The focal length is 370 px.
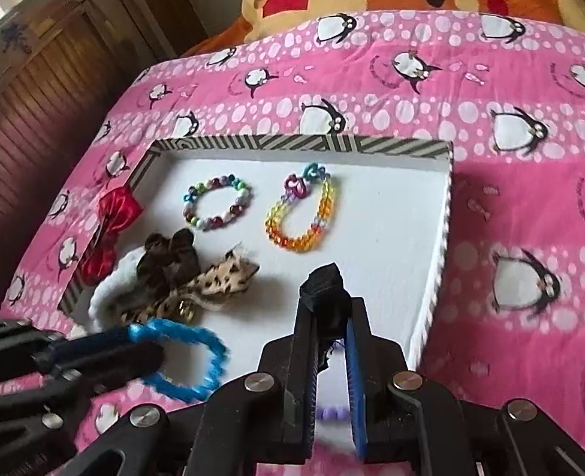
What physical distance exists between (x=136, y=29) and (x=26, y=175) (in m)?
0.403

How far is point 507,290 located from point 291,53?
364 millimetres

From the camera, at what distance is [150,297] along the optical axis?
29.2 centimetres

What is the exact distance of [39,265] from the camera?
42.0cm

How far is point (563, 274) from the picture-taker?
206mm

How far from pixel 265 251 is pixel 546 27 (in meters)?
0.379

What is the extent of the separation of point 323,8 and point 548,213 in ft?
1.212

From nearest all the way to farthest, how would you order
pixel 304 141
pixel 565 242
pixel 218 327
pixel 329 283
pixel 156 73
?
pixel 329 283 < pixel 565 242 < pixel 218 327 < pixel 304 141 < pixel 156 73

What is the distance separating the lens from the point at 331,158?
1.071 ft

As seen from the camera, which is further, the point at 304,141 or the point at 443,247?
the point at 304,141

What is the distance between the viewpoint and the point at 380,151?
294 mm

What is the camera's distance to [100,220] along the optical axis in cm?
35.1

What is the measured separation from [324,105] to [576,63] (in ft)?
0.906

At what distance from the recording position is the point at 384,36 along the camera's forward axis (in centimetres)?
35.8

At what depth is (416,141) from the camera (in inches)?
10.62

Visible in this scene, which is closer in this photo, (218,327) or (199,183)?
(218,327)

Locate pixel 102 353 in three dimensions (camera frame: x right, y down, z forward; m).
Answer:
(-0.086, 0.052, 0.145)

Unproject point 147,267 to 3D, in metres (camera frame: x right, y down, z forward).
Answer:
(-0.118, 0.025, 0.284)

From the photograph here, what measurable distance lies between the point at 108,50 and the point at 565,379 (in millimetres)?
881

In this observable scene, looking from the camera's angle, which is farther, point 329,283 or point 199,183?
point 199,183

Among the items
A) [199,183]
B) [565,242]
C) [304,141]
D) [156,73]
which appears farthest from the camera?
[156,73]

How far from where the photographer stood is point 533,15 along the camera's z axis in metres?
0.301

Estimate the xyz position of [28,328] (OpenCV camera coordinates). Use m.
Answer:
(-0.140, 0.049, 0.155)
